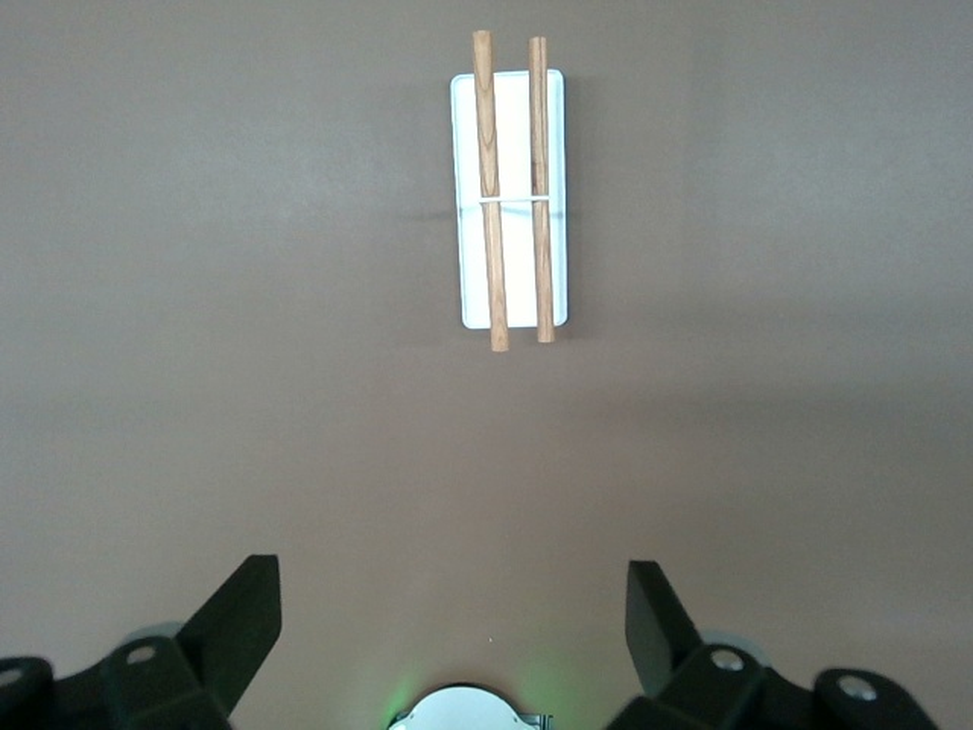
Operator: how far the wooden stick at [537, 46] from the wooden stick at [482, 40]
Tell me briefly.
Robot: Best guess: 0.047 m.
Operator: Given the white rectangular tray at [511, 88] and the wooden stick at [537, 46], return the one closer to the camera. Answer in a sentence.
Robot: I'd say the wooden stick.
